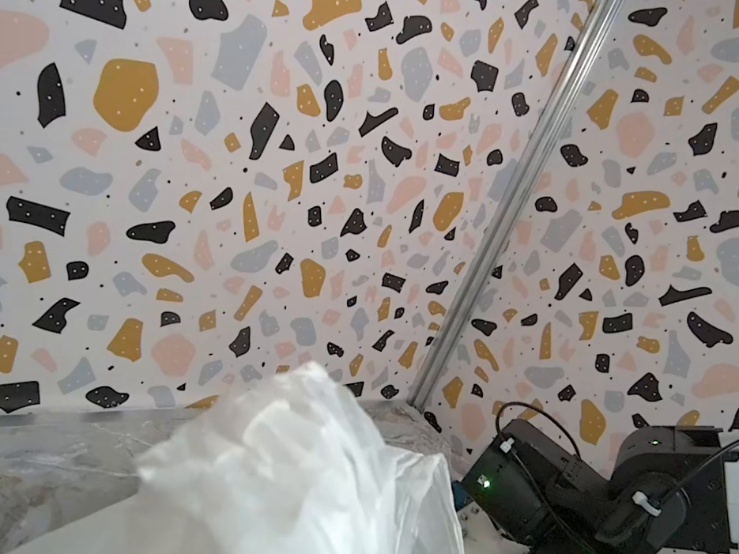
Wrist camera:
Query: Let me know the depth of the surface at (357, 57).
Result: 643 millimetres.
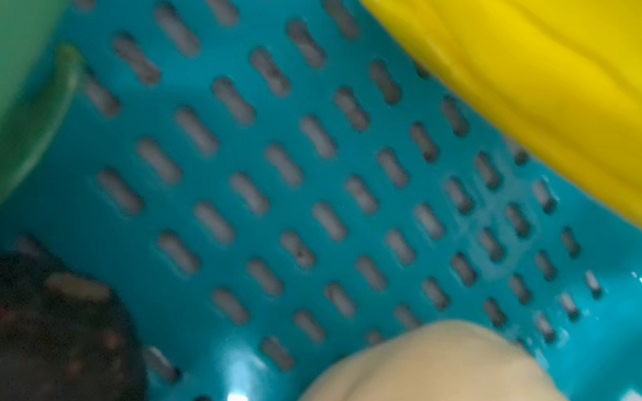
Query: Let me know the depth of the surface at (513, 211).
Result: 112 millimetres.
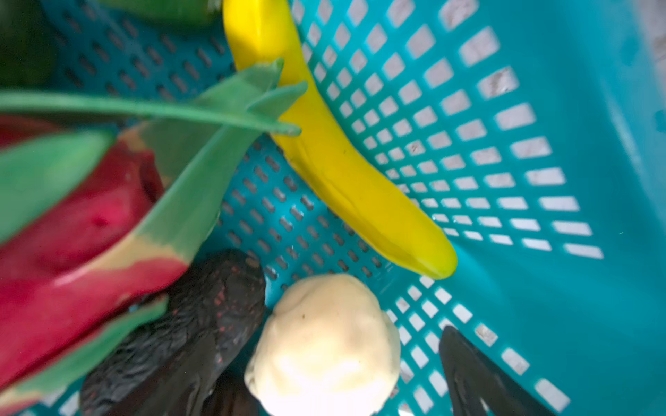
Query: Let me know the depth of the surface at (112, 29).
Result: 113 millimetres.
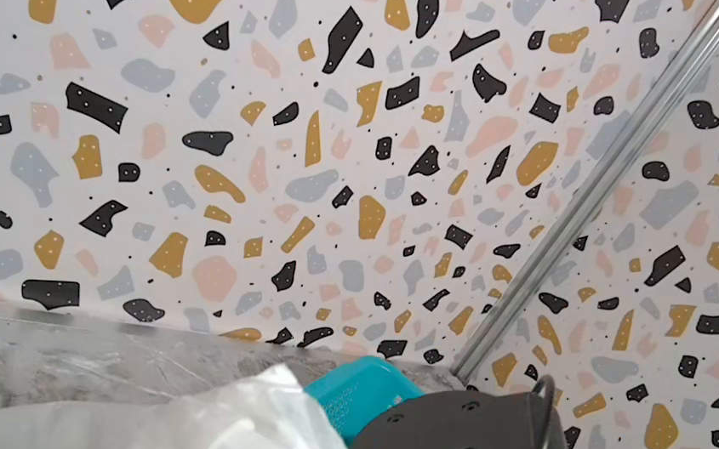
Query: Let me know the depth of the surface at (560, 89).
Result: 781 millimetres.
